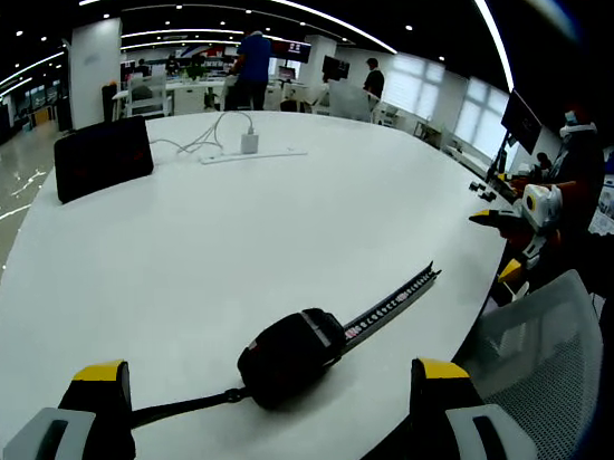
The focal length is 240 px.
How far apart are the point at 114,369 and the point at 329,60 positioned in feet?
14.986

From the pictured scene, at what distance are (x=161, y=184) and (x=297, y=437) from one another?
459 millimetres

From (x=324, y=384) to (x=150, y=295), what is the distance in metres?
0.211

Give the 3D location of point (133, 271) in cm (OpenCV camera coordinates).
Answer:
(-21.3, 4.9, 23.2)

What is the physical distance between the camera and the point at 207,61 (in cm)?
448.1

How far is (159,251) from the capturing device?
268 millimetres

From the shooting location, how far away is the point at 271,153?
0.609 meters

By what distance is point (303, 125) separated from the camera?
977mm

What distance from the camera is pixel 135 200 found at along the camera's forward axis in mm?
340

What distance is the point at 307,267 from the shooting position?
31.2 centimetres

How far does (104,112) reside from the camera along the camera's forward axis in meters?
3.086

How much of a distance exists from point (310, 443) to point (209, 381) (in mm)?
109

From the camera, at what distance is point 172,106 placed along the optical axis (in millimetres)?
2389

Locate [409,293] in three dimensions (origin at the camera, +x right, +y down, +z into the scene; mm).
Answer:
(146, 86, 304)

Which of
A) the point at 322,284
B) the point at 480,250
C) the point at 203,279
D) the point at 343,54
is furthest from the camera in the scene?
the point at 343,54

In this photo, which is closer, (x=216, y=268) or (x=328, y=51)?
(x=216, y=268)

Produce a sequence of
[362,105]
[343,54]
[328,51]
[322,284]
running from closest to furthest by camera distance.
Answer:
[322,284]
[362,105]
[328,51]
[343,54]

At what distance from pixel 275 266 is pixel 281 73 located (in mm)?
4091

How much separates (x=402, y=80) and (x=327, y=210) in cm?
623.0

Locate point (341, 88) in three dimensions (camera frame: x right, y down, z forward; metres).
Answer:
(0.264, -1.003, 1.460)

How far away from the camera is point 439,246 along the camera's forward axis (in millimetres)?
444

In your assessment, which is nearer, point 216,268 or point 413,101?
point 216,268

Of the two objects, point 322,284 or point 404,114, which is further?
point 404,114
